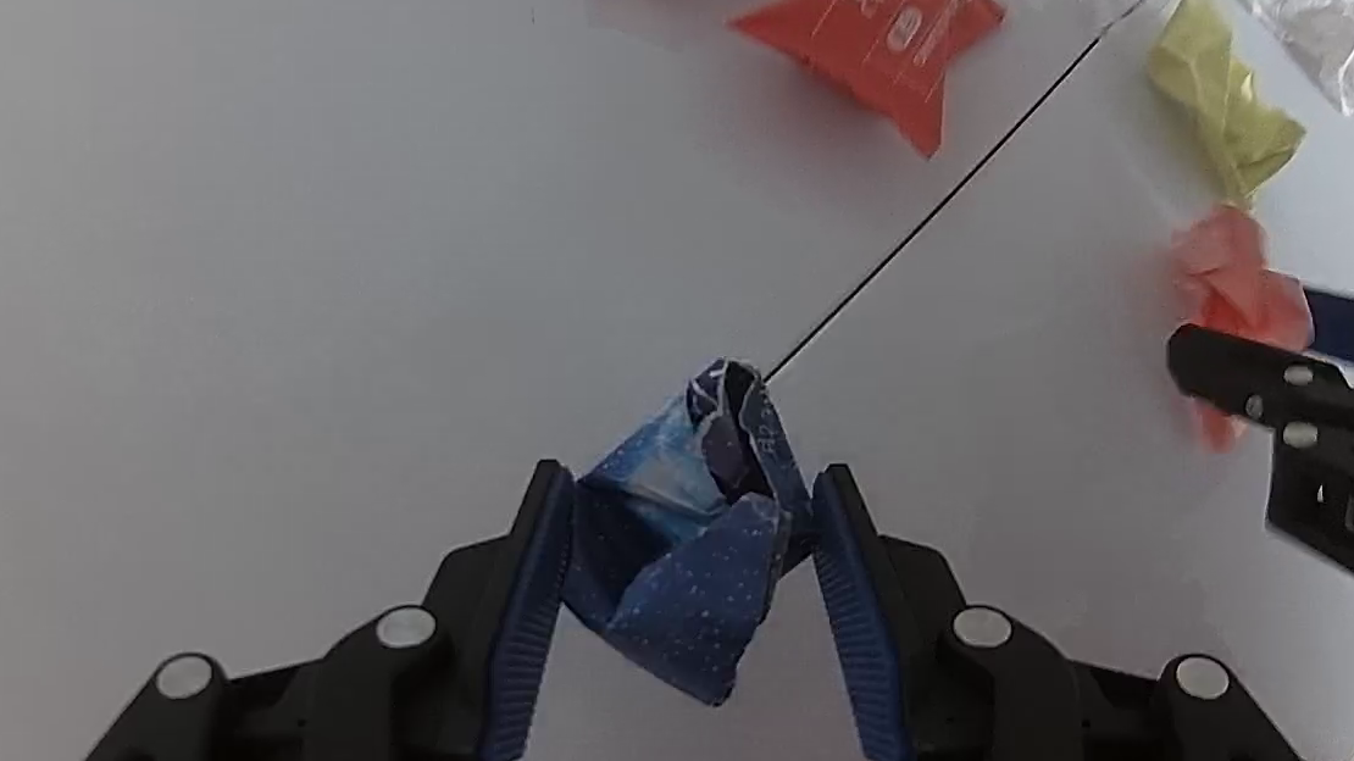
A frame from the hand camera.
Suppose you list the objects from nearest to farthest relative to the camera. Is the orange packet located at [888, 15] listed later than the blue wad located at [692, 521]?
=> yes
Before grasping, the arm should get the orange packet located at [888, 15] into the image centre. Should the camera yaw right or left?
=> right
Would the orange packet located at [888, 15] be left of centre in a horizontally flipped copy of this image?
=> yes
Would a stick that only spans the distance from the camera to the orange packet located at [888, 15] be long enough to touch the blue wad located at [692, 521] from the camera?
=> yes
